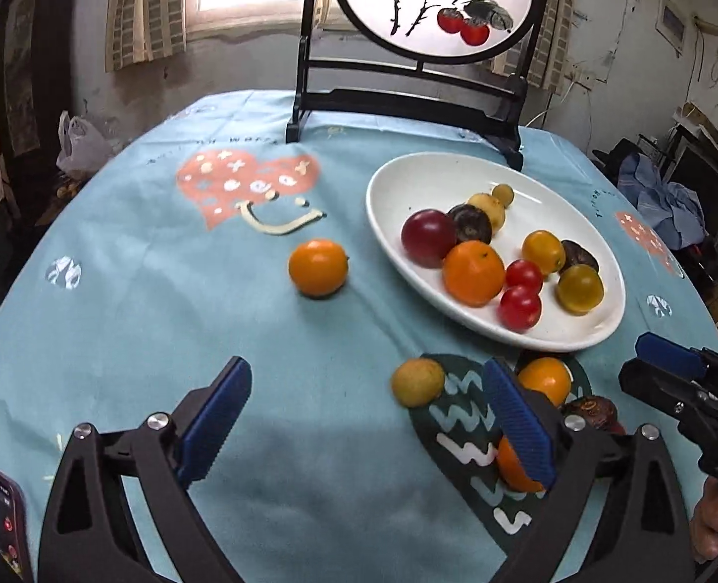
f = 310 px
What is the depth value of the point at (274,114)?
[A] 77cm
[B] 24cm
[C] 43cm
Answer: [C]
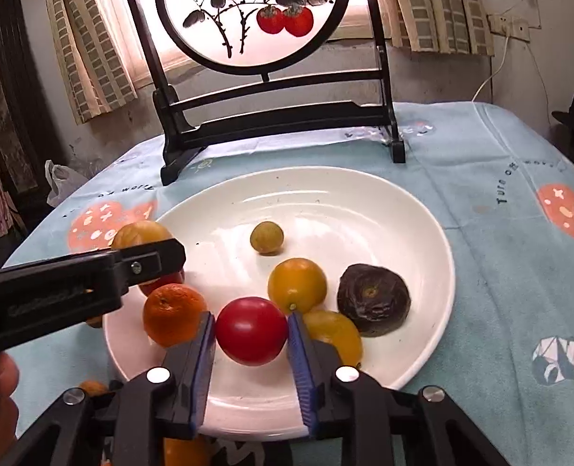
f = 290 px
What is the depth value of the point at (220,28)?
[A] 34cm
[B] 19cm
Answer: [A]
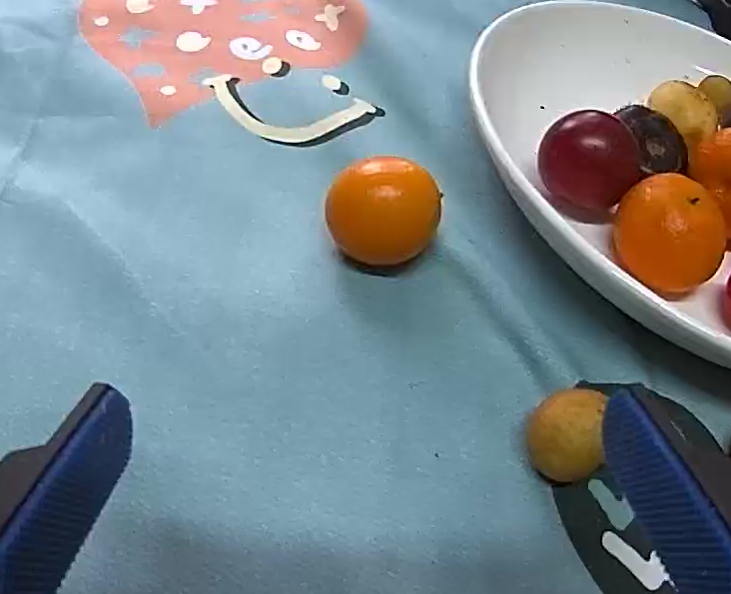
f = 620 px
What is the depth value of the point at (209,104)?
[A] 46cm
[B] 25cm
Answer: [B]
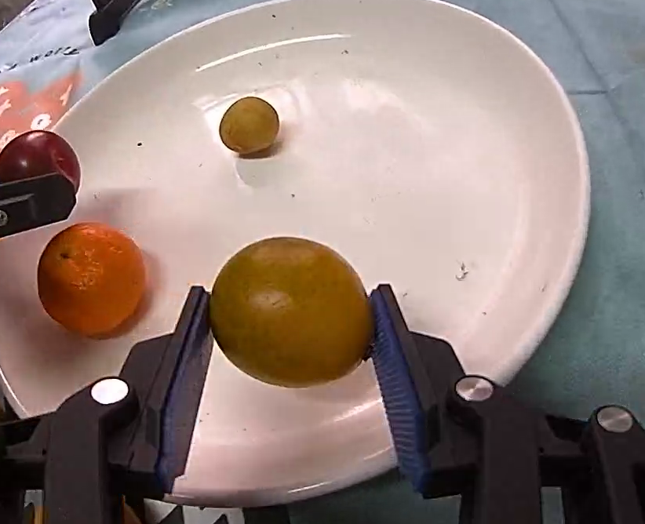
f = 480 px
What is the depth value of the point at (425,278)?
[A] 11cm
[B] 16cm
Answer: [B]
